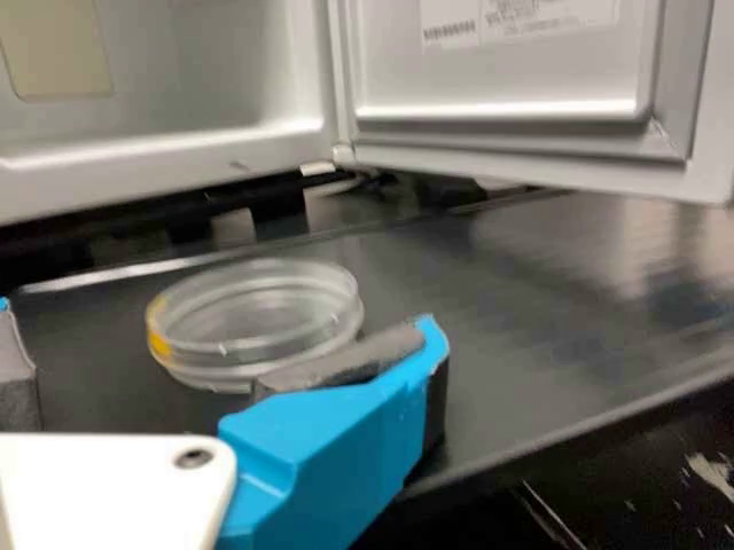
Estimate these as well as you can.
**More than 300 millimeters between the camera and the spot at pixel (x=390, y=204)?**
Yes

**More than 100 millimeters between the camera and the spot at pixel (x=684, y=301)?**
Yes

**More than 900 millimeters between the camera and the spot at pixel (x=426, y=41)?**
No

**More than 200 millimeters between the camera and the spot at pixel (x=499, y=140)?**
Yes

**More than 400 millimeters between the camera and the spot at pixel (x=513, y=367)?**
No

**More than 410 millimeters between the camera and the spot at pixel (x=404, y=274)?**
No

